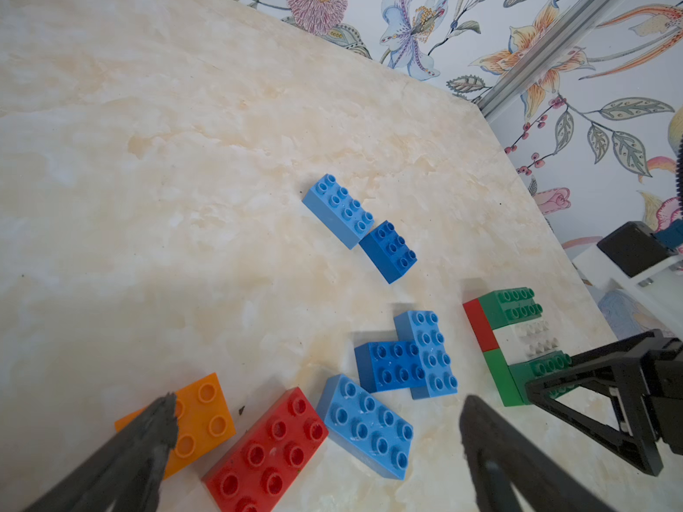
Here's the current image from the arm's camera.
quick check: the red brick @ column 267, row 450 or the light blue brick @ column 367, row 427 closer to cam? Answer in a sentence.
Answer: Comparing the red brick @ column 267, row 450 with the light blue brick @ column 367, row 427, the nearer to the camera is the red brick.
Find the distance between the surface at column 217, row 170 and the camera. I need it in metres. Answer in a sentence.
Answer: Measured from the camera, the surface at column 217, row 170 is 0.235 m away.
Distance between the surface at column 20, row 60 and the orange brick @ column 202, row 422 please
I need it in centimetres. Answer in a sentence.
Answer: The segment joining the surface at column 20, row 60 and the orange brick @ column 202, row 422 has a length of 26.5 cm.
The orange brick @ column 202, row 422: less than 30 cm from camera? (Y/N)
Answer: Y
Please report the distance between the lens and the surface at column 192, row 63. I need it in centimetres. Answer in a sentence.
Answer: The surface at column 192, row 63 lies at roughly 27.3 cm from the camera.
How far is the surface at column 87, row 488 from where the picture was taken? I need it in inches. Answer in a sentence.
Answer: In camera coordinates, the surface at column 87, row 488 has a depth of 2.3 in.
